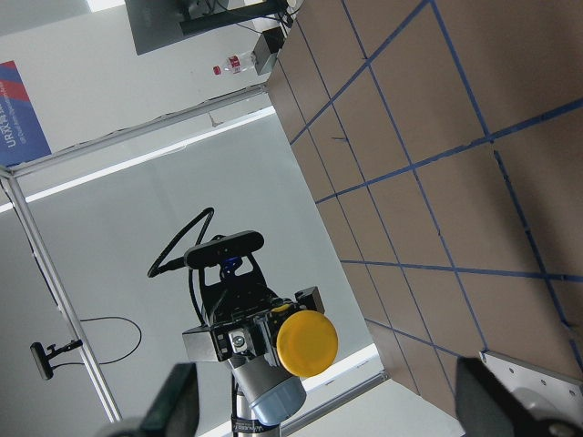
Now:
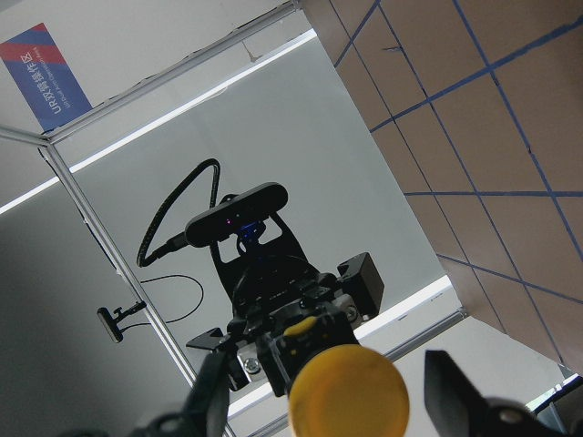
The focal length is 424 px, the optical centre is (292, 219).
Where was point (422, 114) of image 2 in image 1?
[360, 194]
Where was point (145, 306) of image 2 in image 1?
[81, 345]
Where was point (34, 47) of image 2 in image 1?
[0, 82]
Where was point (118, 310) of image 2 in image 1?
[52, 347]
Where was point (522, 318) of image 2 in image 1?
[432, 379]
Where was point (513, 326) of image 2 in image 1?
[425, 387]
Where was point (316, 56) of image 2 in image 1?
[272, 130]
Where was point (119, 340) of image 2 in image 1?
[49, 377]
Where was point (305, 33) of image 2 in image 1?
[265, 109]
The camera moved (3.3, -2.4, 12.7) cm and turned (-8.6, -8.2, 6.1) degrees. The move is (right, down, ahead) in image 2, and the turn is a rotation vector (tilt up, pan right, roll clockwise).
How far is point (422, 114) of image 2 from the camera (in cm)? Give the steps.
Same point in image 1: (360, 194)
Lens distortion: small
Without the rotation = (360, 194) rotated by (8.6, 8.2, -6.1) degrees = (420, 116)
Shift in x = 420 - 422 = -2 px, too small to triangulate
Depth by eye: about 98.3 cm
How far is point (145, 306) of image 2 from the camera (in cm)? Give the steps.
Same point in image 1: (81, 345)
Lens distortion: small
Without the rotation = (81, 345) rotated by (8.6, 8.2, -6.1) degrees = (168, 290)
Shift in x = 168 - 145 = 23 px
Pixels from centre = 168 - 292 = -124 px
Depth = (focal length * move right - pixels from centre * move ahead) / shift = (424 * 3.3 - (-124) * 12.7) / 23 = (1399.2 - (-1574.8)) / 23 = 2974 / 23 = 129.3 cm
